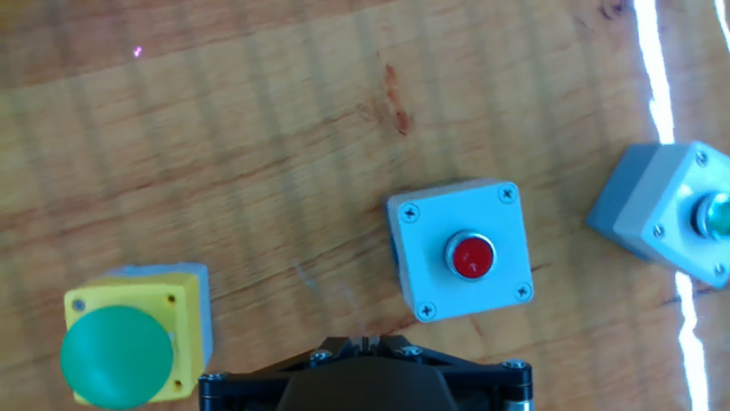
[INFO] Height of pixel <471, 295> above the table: 84 mm
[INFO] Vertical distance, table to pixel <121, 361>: 85 mm
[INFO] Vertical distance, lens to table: 380 mm
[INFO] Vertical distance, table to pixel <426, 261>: 84 mm
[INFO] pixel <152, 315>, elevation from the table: 69 mm
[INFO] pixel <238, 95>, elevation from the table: 0 mm
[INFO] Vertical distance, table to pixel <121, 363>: 85 mm
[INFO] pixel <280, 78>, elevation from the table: 0 mm
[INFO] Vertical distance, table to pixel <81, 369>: 86 mm
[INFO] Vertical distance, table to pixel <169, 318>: 68 mm
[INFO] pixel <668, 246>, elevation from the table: 74 mm
